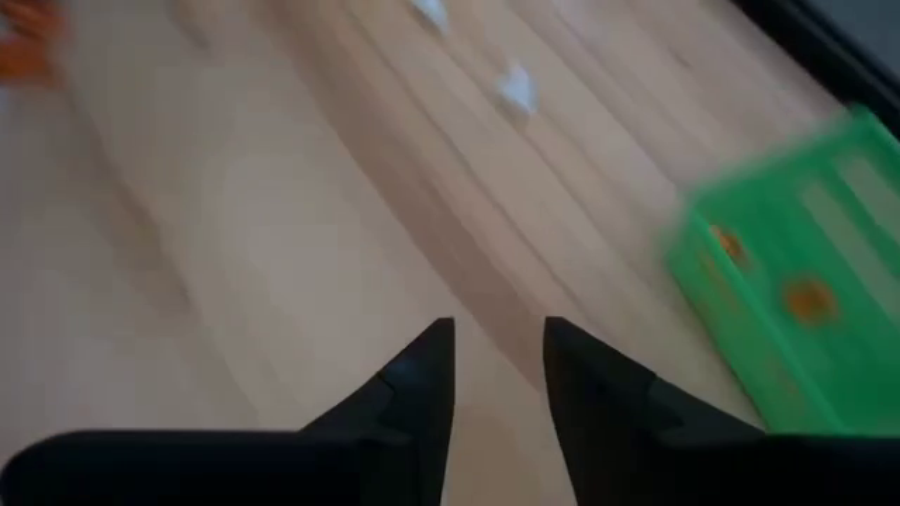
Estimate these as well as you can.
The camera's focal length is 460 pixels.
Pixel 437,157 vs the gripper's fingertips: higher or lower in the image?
In the image, pixel 437,157 appears higher than the gripper's fingertips.
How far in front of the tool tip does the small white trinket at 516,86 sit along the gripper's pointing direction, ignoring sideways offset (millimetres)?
Something like 199 millimetres.
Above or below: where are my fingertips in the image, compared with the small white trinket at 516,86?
The fingertips appear below the small white trinket at 516,86 in the image.
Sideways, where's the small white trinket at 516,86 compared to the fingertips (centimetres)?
2.6 centimetres to the right, more or less.
